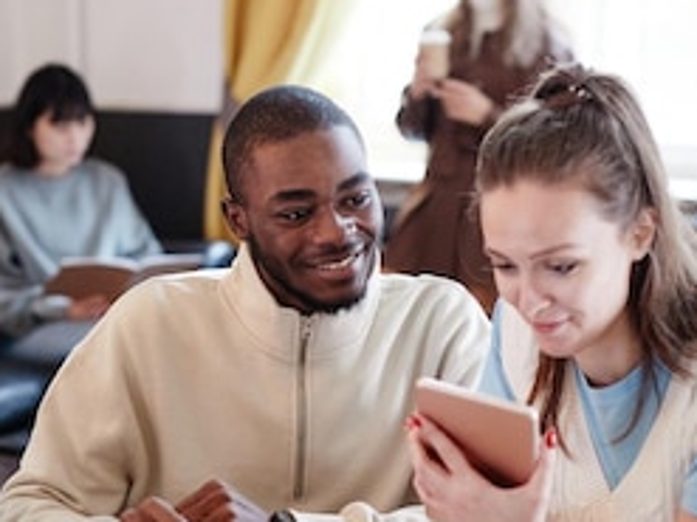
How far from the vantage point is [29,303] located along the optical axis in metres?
5.33

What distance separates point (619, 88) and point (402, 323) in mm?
521

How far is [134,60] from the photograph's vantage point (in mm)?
6237

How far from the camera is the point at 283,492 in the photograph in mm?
2683

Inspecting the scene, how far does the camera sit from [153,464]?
2706mm

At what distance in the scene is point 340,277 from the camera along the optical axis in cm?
265

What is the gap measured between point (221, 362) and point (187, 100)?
3525 mm

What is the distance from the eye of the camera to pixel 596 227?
7.48ft

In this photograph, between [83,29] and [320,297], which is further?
[83,29]

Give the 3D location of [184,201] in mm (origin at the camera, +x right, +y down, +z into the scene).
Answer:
(-466, -168, 6199)

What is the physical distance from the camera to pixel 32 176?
221 inches

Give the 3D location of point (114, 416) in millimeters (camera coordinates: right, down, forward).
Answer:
(-286, 189, 2645)

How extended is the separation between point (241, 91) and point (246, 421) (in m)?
3.28

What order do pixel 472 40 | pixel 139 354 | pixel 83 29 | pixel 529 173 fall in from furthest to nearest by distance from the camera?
pixel 83 29
pixel 472 40
pixel 139 354
pixel 529 173

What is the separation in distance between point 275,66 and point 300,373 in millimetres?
3220

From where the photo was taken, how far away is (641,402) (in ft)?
7.51

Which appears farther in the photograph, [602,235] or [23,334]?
[23,334]

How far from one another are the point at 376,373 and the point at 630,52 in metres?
3.05

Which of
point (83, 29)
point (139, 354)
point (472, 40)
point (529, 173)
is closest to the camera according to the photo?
point (529, 173)

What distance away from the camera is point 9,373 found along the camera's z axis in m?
5.02

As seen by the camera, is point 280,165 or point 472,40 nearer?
point 280,165

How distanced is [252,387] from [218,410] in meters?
0.05

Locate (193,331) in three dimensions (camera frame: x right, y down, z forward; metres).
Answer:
(-0.19, 0.09, 2.72)
